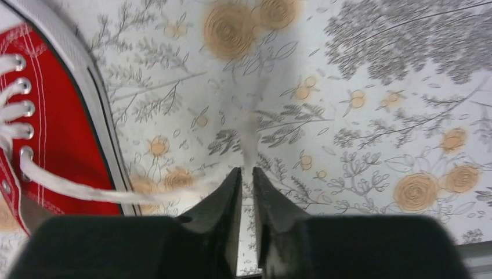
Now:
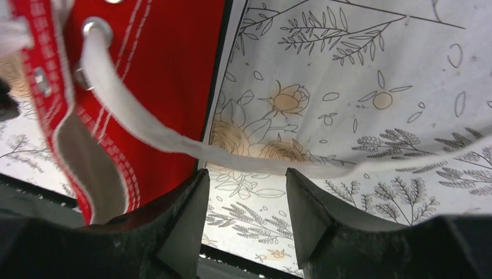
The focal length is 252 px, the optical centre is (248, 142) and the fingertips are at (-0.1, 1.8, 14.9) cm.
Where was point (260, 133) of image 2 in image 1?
[157, 174]
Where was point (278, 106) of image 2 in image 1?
[155, 152]
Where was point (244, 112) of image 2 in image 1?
[141, 166]
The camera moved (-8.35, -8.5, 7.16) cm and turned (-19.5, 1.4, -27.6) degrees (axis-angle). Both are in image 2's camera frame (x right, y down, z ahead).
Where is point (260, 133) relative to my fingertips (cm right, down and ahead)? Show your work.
Match in image 1: (157, 174)
Lens distortion: small
With the camera's turn undone = (157, 174) rotated by (19.5, -1.4, 27.6) degrees = (162, 40)
Shift in x = 162 − 260 = -98 px
Pixels from centre = 162 − 248 = -86 px
Depth = (focal length × move right − pixels from centre × move ahead) ÷ shift = (252 × (-8.35) − (-86) × 7.16) ÷ (-98) = (-2104.2 − (-615.76)) ÷ (-98) = -1488.44 ÷ (-98) = 15.2 cm
Right of the camera = (x − centre x) × depth ÷ focal length = (260 − 248) × 15.2 ÷ 252 = 0.7 cm
Down from the camera = (y − centre y) × depth ÷ focal length = (133 − 142) × 15.2 ÷ 252 = -0.5 cm
From the fingertips = (right, down, depth) − fingertips = (0.7, -0.5, 15.2) − (-0.1, 1.8, 14.9) = (0.8, -2.3, 0.3) cm
Between the fingers? no
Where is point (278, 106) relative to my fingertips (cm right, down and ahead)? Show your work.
Match in image 1: (155, 152)
Lens distortion: small
With the camera's turn undone = (155, 152) rotated by (19.5, -1.4, 27.6) degrees = (169, 16)
Shift in x = 169 − 278 = -109 px
Pixels from centre = 169 − 248 = -79 px
Depth = (focal length × move right − pixels from centre × move ahead) ÷ shift = (252 × (-8.35) − (-79) × 7.16) ÷ (-109) = (-2104.2 − (-565.64)) ÷ (-109) = -1538.56 ÷ (-109) = 14.1 cm
Right of the camera = (x − centre x) × depth ÷ focal length = (278 − 248) × 14.1 ÷ 252 = 1.7 cm
Down from the camera = (y − centre y) × depth ÷ focal length = (106 − 142) × 14.1 ÷ 252 = -2.0 cm
From the fingertips = (right, down, depth) − fingertips = (1.7, -2.0, 14.1) − (-0.1, 1.8, 14.9) = (1.8, -3.8, -0.8) cm
Between the fingers? no
